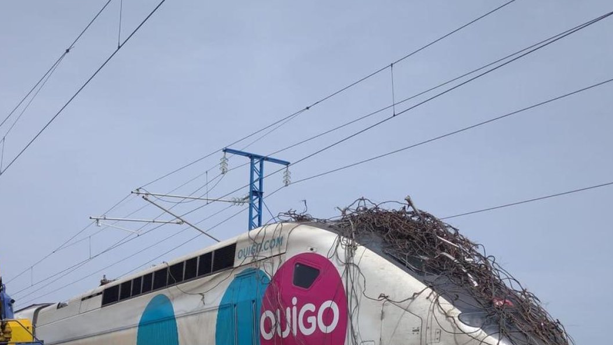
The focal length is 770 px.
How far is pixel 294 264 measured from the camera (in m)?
11.5

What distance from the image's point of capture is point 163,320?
47.8 ft

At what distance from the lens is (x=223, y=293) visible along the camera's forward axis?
13.0 metres

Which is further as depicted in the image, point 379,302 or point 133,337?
point 133,337

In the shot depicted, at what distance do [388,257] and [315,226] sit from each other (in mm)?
1670

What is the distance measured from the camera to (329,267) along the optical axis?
429 inches

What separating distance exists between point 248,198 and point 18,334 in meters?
15.4

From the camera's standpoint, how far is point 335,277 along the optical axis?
10720 mm

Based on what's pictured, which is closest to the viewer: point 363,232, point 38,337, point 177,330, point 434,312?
point 434,312

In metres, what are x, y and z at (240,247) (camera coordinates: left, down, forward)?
(1.12, 1.28, 13.14)

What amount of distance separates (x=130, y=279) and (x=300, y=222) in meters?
5.85

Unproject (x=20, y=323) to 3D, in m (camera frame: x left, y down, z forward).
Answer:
(5.54, 2.93, 14.97)

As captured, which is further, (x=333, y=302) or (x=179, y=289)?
(x=179, y=289)

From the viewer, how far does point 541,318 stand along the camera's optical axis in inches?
383

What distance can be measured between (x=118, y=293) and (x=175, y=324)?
3460mm

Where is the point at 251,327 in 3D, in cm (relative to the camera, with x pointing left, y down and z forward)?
(85, 241, 1200)

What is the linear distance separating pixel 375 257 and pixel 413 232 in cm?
98

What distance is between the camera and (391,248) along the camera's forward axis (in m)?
10.8

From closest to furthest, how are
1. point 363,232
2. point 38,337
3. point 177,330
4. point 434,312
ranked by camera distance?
point 434,312 < point 363,232 < point 177,330 < point 38,337

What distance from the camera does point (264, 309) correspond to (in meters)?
11.8

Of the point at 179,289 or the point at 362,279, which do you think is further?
the point at 179,289

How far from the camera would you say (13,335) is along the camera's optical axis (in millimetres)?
14820

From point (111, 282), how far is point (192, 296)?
4610mm
